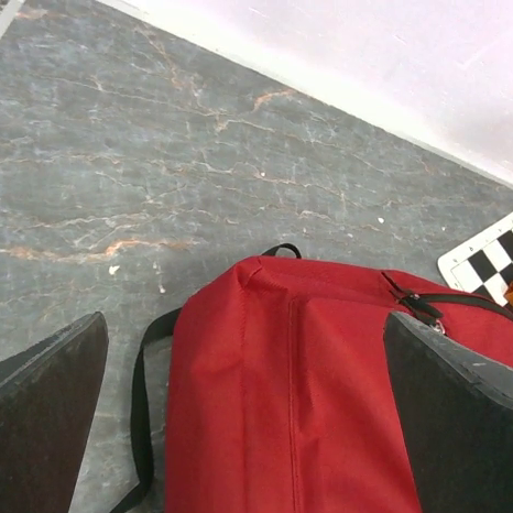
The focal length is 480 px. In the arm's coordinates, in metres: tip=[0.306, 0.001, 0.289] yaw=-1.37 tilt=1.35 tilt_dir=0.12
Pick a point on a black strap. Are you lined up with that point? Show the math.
Black strap: at (157, 330)
Going straight down, the gripper lands at: (129, 430)
Offset right in the image ≈ 0.016 m
Offset up in the image ≈ 0.084 m
Image right, in the arm's axes = (cos(yaw), sin(yaw)) = (cos(-1.37), sin(-1.37)) = (0.199, -0.980)
Image up, in the arm's axes = (-sin(yaw), cos(yaw)) = (0.980, 0.199)
Move = offset right · image right + offset up · image up = 0.016 · (0.199, -0.980) + 0.084 · (0.980, 0.199) = (0.086, 0.001) m
Goal = tip + move = (0.306, 0.001) + (0.086, 0.001) = (0.392, 0.002) m
Length of the move = √(0.086² + 0.001²) = 0.086 m
Lined up (within 0.02 m)? 0.086 ≥ 0.02, so no
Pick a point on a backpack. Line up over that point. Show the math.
Backpack: at (287, 459)
Going straight down, the gripper lands at: (129, 430)
Offset right in the image ≈ 0.092 m
Offset up in the image ≈ -0.027 m
Image right, in the arm's axes = (cos(yaw), sin(yaw)) = (cos(-1.37), sin(-1.37)) = (0.199, -0.980)
Image up, in the arm's axes = (-sin(yaw), cos(yaw)) = (0.980, 0.199)
Move = offset right · image right + offset up · image up = 0.092 · (0.199, -0.980) + (-0.027) · (0.980, 0.199) = (-0.008, -0.096) m
Goal = tip + move = (0.306, 0.001) + (-0.008, -0.096) = (0.298, -0.095) m
Length of the move = √((-0.008)² + (-0.096)²) = 0.096 m
Lined up before the move (within 0.02 m)? 0.096 ≥ 0.02, so no
